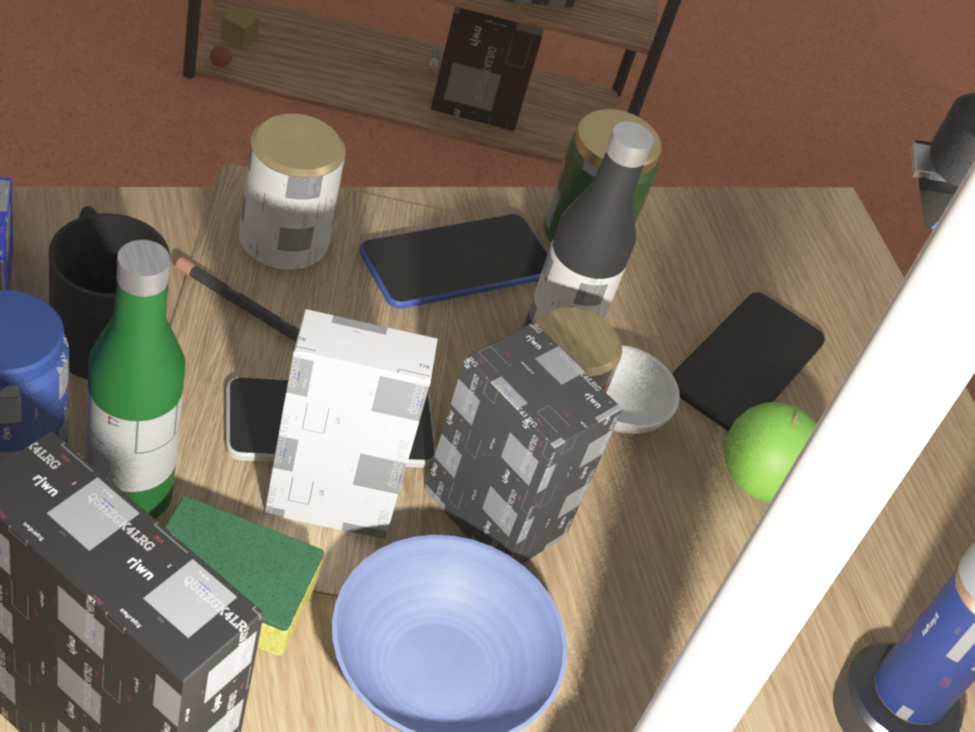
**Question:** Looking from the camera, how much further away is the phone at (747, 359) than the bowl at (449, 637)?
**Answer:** 9.5 inches

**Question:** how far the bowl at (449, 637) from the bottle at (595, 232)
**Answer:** 12.4 inches

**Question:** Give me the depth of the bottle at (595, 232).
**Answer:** 42.7 inches

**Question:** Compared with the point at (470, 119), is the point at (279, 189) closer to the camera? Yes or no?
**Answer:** Yes

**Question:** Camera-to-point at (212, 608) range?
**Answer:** 28.9 inches

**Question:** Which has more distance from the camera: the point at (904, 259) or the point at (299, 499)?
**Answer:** The point at (904, 259)

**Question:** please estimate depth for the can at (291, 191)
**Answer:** 44.7 inches

